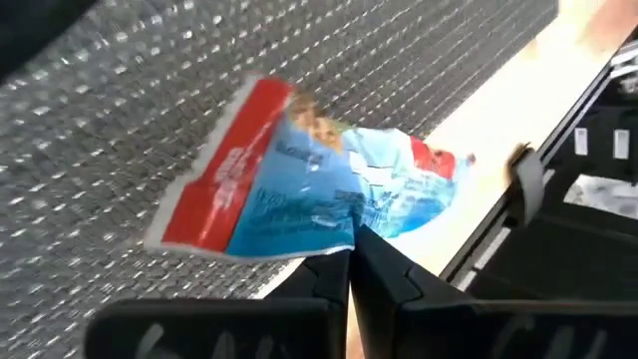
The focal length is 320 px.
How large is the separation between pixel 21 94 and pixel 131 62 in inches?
1.01

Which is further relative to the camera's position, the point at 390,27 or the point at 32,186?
the point at 390,27

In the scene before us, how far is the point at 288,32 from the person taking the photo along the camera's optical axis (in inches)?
4.41

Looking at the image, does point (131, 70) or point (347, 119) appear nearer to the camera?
point (131, 70)

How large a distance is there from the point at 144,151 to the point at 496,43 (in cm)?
19.1

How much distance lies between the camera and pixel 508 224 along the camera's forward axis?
0.788ft

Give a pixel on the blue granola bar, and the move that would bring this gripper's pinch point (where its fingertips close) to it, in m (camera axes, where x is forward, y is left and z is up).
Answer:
(310,189), offset (-0.005, 0.014, 0.017)

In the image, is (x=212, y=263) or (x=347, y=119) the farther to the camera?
(x=347, y=119)

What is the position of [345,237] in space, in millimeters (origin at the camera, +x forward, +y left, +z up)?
(92, -7, -16)

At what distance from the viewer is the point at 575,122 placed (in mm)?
272

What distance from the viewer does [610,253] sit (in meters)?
1.684

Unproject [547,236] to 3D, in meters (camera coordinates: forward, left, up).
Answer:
(1.931, -1.368, -0.327)

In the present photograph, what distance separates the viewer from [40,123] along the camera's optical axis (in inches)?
3.15

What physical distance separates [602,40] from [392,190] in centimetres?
29.1

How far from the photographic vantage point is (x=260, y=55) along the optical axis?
4.26 inches

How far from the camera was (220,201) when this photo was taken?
4.00 inches

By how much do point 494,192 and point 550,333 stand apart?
0.672 ft

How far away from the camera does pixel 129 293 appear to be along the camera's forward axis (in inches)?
3.92
